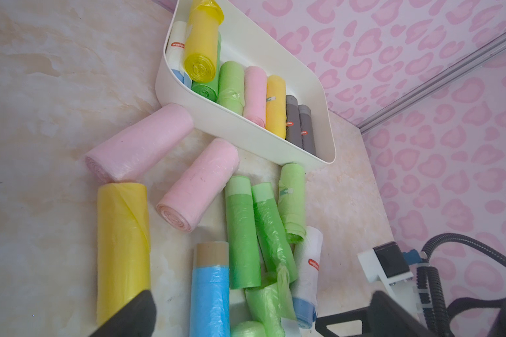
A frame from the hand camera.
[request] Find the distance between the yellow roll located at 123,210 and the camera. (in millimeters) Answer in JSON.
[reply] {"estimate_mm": 214}
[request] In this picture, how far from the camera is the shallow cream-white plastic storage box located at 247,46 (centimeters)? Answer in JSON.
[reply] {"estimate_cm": 48.2}
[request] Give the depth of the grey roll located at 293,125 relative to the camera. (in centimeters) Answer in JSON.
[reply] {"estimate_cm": 47.1}
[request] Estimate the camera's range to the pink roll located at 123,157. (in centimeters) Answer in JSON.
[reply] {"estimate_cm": 23.2}
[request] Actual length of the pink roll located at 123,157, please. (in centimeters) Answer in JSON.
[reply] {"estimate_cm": 12.9}
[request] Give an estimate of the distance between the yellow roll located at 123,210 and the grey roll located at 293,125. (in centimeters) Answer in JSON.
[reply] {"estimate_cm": 35.3}
